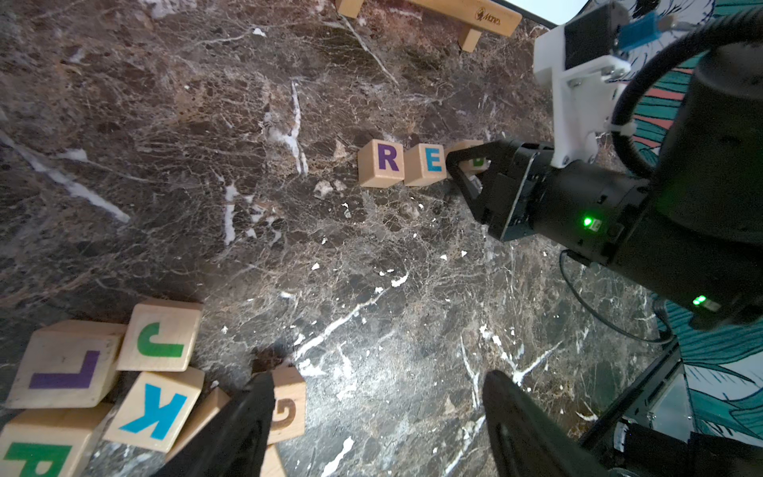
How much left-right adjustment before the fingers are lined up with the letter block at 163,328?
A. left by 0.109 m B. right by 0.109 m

A

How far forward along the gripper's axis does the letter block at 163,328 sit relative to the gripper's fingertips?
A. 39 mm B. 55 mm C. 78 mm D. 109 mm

A

